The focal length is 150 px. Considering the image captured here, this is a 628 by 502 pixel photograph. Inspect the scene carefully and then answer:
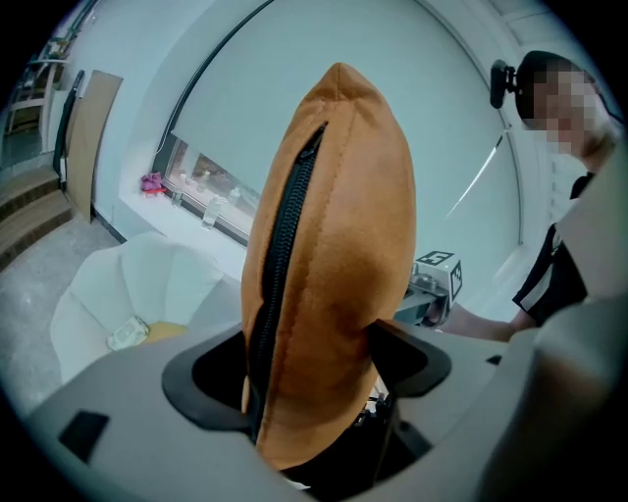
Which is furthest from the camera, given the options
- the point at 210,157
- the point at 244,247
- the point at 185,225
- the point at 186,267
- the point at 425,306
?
the point at 244,247

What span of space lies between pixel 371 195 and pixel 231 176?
114.8cm

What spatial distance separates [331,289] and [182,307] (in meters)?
0.80

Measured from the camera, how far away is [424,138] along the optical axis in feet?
1.92

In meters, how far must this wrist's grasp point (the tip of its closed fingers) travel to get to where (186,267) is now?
0.71

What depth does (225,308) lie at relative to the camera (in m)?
0.62

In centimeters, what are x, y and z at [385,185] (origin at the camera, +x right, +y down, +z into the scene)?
(4.9, -4.4, 9.2)

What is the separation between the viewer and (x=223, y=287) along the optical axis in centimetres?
63.8

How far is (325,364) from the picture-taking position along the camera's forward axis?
0.274 feet

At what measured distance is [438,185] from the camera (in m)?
0.70

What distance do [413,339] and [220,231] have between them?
42.82 inches

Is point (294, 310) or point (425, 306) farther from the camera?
point (425, 306)

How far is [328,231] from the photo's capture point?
0.08 m

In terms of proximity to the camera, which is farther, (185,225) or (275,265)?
(185,225)

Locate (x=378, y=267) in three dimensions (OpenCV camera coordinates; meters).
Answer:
(0.040, 0.011, 0.089)

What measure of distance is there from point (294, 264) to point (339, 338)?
0.190 feet

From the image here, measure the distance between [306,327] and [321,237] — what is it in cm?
5.4

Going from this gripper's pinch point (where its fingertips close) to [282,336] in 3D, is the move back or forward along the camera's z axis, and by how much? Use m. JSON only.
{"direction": "back", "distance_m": 0.029}

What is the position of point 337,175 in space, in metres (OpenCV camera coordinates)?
(0.014, -0.045, 0.085)

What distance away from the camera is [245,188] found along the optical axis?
0.97 metres

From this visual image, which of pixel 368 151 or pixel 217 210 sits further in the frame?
pixel 217 210

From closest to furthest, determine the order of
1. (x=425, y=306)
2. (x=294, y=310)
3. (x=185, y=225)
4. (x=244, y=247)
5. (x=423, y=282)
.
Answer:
(x=294, y=310), (x=425, y=306), (x=423, y=282), (x=185, y=225), (x=244, y=247)

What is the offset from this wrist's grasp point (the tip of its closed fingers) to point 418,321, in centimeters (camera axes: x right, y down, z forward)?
(12.7, 4.0, 4.8)

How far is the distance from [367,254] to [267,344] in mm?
85

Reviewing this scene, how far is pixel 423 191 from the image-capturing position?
28.47 inches

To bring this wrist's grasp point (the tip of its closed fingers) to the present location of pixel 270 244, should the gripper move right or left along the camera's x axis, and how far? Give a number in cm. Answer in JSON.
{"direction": "left", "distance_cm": 3.4}

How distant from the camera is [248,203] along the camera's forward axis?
1.02 m
